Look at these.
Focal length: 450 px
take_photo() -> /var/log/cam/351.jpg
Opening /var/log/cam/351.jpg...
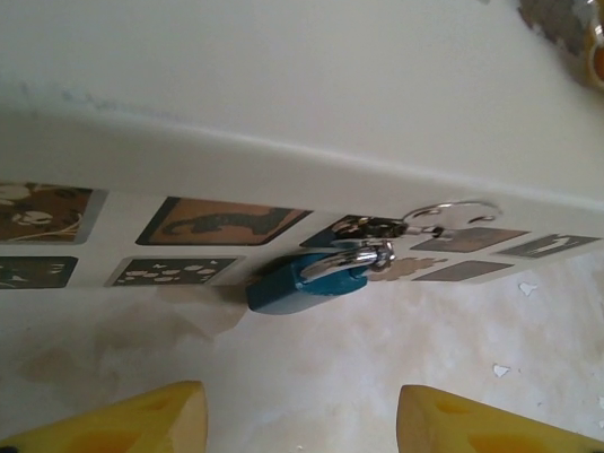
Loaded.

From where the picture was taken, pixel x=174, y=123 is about fifty-one millimetres away.
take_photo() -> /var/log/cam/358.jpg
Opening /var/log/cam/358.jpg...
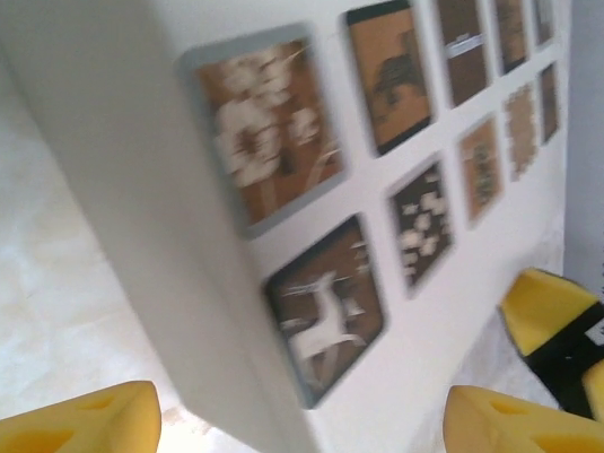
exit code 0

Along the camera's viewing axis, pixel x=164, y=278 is one hundred twenty-nine millimetres out.
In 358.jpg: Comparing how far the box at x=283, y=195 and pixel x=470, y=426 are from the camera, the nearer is pixel x=470, y=426.
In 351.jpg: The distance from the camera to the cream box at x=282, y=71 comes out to sixty-one millimetres.
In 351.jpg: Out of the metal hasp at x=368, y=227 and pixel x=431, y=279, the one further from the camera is pixel x=431, y=279.
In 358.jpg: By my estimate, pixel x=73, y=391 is one hundred forty-eight millimetres from the camera.
